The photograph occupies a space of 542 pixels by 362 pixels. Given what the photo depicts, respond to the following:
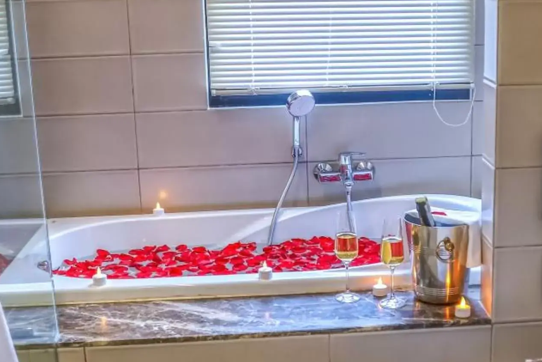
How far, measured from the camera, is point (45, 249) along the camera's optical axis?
2.38 m

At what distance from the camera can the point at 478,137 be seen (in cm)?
325

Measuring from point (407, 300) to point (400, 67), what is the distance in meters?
1.10

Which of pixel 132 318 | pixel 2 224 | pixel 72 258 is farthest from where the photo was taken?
pixel 72 258

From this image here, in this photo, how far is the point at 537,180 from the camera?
222 cm

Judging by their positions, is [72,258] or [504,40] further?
[72,258]

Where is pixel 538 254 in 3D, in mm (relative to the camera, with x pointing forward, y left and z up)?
(2271, -720, -196)

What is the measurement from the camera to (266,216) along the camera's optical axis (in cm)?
317

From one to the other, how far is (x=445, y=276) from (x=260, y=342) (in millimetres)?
546

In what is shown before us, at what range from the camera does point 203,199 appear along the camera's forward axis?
3.24 metres

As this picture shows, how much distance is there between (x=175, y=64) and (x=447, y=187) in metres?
1.12

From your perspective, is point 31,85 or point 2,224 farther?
point 31,85

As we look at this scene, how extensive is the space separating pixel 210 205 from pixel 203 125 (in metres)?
0.30

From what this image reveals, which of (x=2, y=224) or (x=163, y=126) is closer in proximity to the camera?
(x=2, y=224)

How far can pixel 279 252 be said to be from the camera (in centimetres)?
304

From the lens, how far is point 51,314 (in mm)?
2334

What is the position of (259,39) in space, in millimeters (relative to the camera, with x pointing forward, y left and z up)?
(3172, 38, 513)

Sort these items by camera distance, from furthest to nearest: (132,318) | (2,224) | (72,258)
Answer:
(72,258)
(132,318)
(2,224)

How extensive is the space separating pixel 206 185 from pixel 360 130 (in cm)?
60

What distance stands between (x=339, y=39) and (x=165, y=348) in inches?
56.0

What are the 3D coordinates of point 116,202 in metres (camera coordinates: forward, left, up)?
(3.24, 0.56, -0.08)

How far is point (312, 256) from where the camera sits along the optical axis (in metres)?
2.97

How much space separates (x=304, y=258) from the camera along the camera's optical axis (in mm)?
2939
